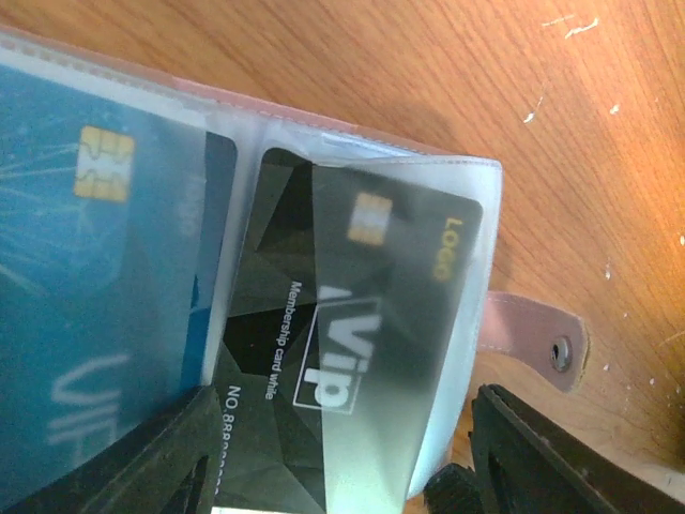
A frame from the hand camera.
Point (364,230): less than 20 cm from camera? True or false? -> true
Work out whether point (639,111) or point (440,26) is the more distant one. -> point (639,111)
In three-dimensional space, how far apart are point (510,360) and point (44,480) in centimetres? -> about 14.7 cm
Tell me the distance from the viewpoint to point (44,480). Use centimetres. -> about 7.9 cm
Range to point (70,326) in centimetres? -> about 7.4 cm
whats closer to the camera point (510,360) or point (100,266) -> point (100,266)
